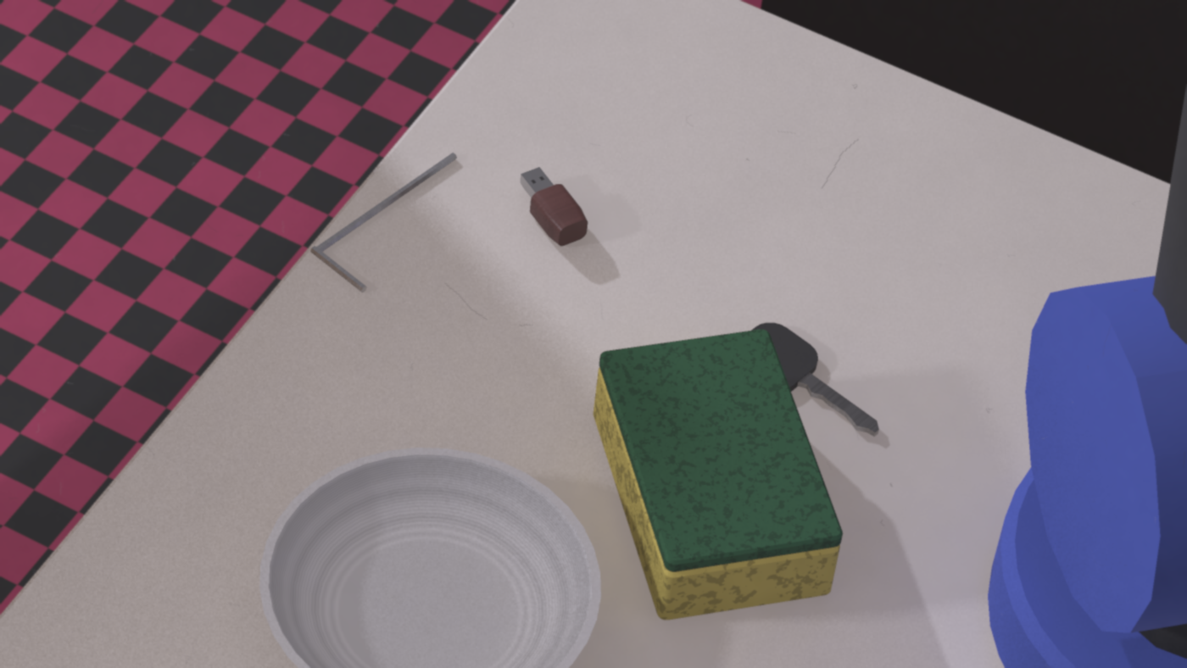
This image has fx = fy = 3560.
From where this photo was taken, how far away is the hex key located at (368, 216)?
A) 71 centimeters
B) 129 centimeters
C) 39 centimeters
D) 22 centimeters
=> B) 129 centimeters
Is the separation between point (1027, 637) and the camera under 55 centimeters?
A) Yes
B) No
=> B) No
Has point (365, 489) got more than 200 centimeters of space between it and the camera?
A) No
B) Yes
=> A) No
